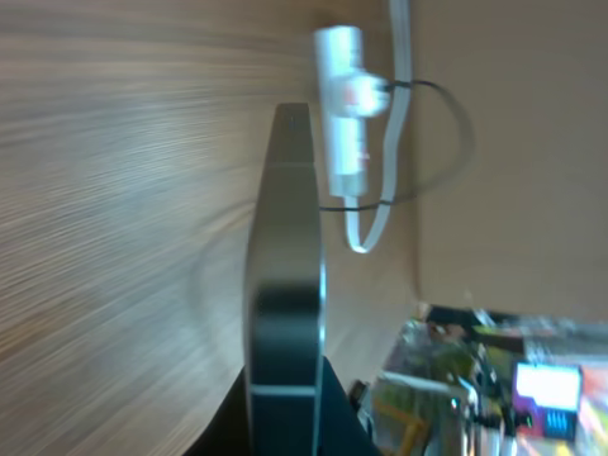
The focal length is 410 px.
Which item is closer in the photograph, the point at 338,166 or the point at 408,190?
the point at 338,166

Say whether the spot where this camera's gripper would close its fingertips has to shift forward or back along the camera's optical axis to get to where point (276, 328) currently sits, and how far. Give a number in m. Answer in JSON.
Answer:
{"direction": "back", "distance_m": 0.038}

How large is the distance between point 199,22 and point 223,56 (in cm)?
3.3

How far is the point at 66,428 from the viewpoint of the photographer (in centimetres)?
23.8

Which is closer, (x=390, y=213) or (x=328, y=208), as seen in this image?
(x=328, y=208)

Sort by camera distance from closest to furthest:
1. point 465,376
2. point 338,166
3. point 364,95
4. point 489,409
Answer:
point 364,95
point 338,166
point 489,409
point 465,376

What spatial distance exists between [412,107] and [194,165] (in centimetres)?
62.1

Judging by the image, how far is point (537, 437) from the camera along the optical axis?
2328 mm

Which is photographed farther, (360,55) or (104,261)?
(360,55)

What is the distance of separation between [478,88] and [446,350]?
2000mm

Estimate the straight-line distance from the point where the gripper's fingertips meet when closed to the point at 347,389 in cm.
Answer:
58.0

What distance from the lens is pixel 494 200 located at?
0.83 metres

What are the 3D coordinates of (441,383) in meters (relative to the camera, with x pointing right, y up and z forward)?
(0.731, -0.827, 2.203)

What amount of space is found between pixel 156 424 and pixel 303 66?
1.233 ft

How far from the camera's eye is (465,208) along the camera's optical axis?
0.87 m

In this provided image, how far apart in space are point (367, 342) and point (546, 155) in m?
0.47

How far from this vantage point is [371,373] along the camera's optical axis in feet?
2.38

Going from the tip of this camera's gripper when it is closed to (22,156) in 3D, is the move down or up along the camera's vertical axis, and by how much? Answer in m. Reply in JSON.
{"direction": "up", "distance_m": 0.071}

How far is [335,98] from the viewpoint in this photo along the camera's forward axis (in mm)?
493

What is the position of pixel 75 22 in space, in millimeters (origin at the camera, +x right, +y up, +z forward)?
(-131, 118, 228)

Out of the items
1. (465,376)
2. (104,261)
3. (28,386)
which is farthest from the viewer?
(465,376)

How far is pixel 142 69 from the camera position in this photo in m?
0.27

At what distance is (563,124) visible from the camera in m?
0.73

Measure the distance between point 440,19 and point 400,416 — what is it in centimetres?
180.8

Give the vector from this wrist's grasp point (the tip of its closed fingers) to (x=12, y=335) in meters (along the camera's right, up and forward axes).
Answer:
(-0.149, -0.022, 0.113)

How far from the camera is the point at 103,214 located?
251mm

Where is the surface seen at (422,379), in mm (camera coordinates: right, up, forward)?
(652, -834, 2277)
